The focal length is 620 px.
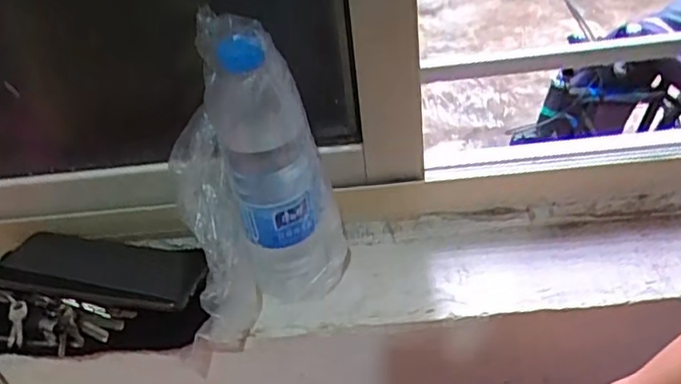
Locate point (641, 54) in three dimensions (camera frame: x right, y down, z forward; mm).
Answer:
(297, -136, 610)

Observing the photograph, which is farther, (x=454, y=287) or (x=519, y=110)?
(x=519, y=110)

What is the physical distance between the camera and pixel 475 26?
107.82 inches

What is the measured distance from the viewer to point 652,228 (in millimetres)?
544

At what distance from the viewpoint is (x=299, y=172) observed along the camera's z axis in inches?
18.39

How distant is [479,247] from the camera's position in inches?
21.54

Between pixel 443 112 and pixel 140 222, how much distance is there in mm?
2103

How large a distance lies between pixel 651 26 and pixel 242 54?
1140 mm

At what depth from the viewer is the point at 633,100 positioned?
1.534 metres

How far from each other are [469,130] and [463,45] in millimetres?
435

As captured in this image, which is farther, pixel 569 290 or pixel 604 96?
pixel 604 96

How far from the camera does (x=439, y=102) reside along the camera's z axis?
8.113 feet

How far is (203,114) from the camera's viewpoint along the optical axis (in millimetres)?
494

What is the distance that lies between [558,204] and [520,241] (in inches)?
1.80

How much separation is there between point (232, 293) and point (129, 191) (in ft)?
0.482

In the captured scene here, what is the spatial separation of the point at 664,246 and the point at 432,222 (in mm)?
196

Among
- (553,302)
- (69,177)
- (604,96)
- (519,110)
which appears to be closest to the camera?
(553,302)

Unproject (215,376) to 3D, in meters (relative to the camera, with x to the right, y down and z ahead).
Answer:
(-0.107, 0.157, 0.528)

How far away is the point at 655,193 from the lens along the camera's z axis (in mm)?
540

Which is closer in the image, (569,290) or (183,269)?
(569,290)

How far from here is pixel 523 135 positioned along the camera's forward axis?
1.369 meters

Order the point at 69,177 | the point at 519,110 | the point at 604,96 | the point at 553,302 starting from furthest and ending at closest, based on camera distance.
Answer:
the point at 519,110 → the point at 604,96 → the point at 69,177 → the point at 553,302

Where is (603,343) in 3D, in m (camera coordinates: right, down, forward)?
(0.216, 0.125, 0.510)
